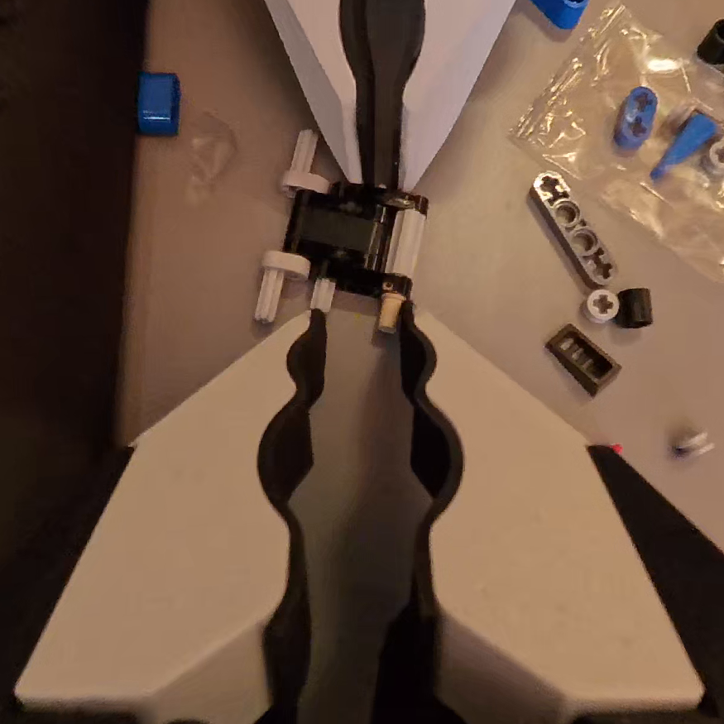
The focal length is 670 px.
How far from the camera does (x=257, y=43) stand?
6.84 inches

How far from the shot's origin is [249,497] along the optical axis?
8.5 centimetres

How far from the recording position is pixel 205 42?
17.3 cm

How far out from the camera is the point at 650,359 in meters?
0.157

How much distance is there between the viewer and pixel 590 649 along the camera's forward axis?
6.7 cm

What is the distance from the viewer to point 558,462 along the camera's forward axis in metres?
0.091
